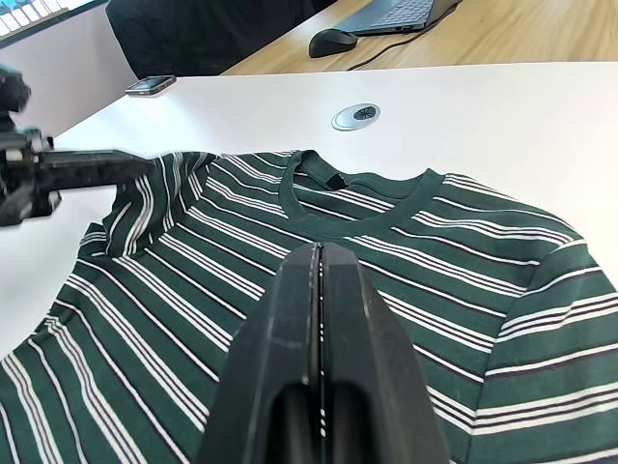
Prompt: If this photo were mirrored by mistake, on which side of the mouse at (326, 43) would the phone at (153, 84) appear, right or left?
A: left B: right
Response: B

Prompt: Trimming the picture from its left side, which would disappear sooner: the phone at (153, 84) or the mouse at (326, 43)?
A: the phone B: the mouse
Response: A

